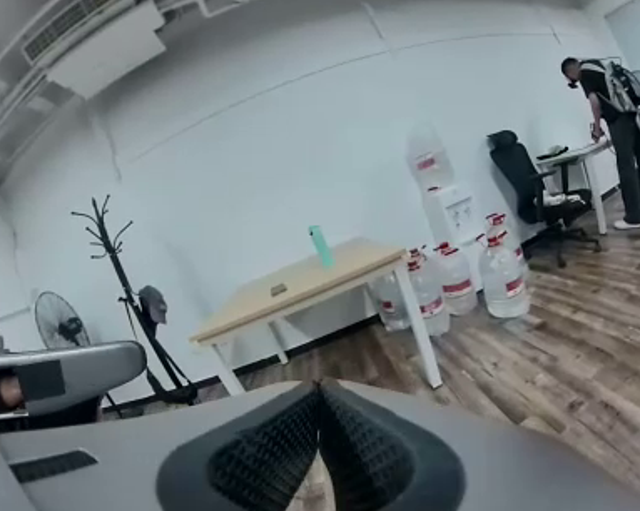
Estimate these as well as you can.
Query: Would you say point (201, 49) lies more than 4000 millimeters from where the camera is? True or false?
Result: false
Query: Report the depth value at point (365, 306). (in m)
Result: Roughly 2.289 meters from the viewpoint.
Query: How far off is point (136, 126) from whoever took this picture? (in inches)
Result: 77.6 inches or so.
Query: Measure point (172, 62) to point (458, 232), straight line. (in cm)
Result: Straight line: 309.2 centimeters.
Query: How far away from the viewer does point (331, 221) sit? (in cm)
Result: It's roughly 217.2 centimeters from the lens.
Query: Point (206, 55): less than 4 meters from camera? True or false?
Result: true
